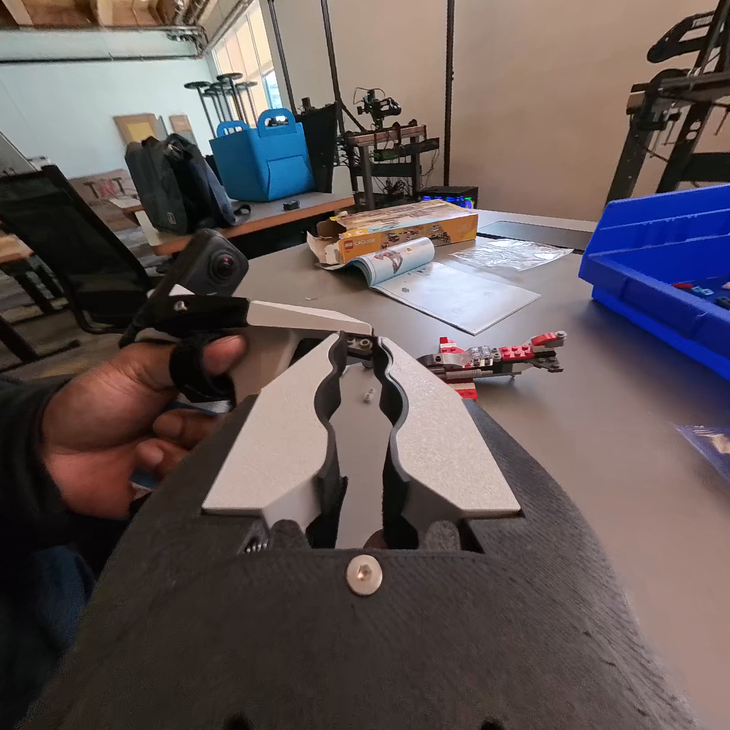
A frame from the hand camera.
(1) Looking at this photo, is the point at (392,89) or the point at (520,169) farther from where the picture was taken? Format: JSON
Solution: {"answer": "point at (392,89)"}
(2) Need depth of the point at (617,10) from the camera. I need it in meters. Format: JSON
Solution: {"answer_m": 1.8}
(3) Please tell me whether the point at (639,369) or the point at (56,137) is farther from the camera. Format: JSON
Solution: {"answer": "point at (56,137)"}
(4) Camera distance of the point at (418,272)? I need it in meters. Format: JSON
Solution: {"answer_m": 0.5}
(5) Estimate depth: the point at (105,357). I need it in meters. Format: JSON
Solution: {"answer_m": 2.0}
